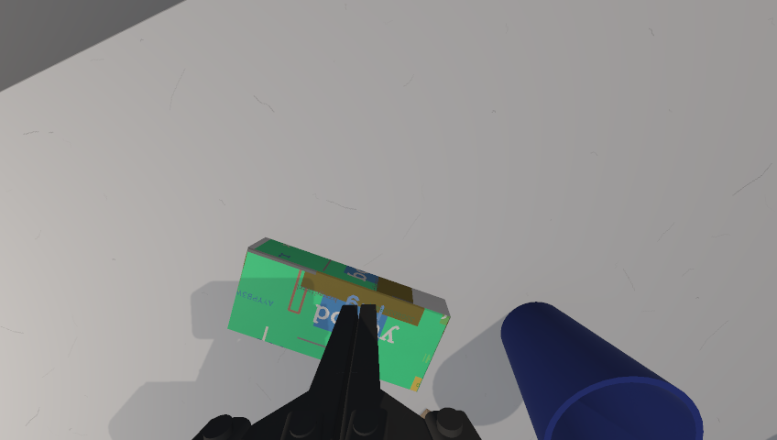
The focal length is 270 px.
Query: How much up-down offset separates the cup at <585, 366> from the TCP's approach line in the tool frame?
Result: 3.3 cm down
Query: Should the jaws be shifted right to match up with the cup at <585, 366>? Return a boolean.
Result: True
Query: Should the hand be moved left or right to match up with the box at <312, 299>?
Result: Left
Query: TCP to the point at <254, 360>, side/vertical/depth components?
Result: 9.3 cm left, 9.3 cm down, 10.1 cm forward
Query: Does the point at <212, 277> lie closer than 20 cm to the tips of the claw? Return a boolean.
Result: True
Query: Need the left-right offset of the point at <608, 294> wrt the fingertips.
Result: 16.6 cm right
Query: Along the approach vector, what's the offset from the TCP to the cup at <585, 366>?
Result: Around 2.0 cm
